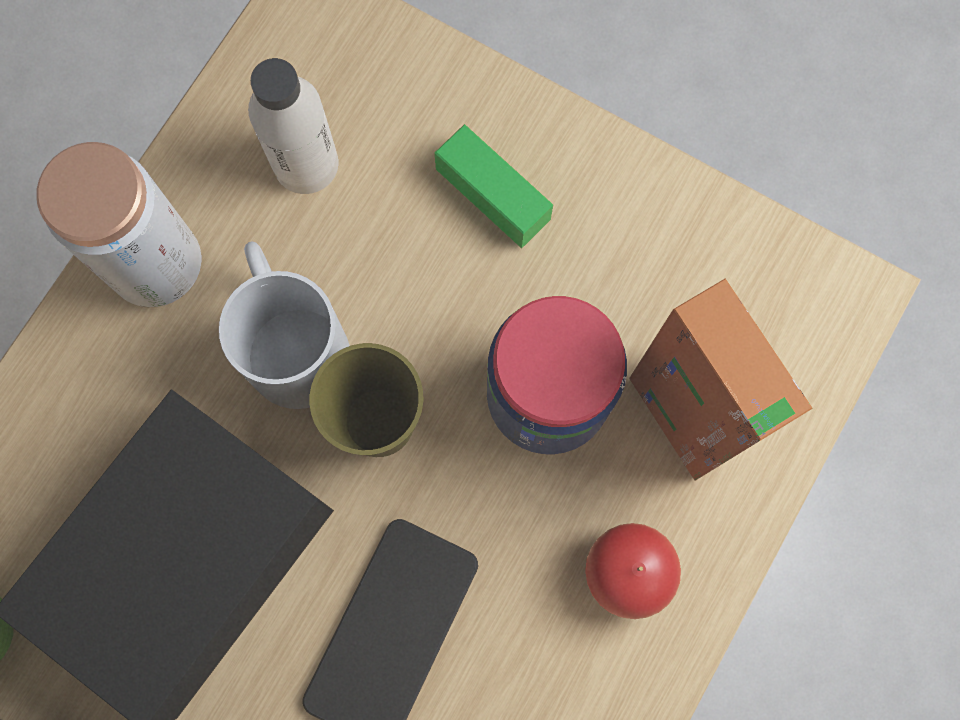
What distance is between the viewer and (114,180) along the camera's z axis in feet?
2.31

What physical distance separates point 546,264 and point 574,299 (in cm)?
13.2

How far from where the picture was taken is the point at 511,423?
748 mm

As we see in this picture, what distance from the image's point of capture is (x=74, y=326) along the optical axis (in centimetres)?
83.9

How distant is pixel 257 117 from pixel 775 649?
122.9cm

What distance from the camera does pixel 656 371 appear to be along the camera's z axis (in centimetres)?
74.9

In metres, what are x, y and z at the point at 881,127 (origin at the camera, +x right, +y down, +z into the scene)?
(0.646, -0.374, 1.851)

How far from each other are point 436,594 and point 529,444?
12.1 cm

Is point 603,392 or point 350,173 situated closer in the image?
point 603,392

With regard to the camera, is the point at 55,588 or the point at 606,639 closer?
the point at 55,588

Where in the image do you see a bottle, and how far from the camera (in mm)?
(292, 127), 758 mm

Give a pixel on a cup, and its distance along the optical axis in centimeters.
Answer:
(366, 400), 82.3 centimeters

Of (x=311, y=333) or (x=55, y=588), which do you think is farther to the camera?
(x=311, y=333)

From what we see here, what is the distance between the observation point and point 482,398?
2.716 ft

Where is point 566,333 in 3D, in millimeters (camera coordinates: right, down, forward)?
(54, -16, 717)

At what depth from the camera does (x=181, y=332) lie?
2.750ft

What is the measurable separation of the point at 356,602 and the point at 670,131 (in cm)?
124.9

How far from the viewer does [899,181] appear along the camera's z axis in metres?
1.83

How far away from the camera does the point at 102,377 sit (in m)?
0.83
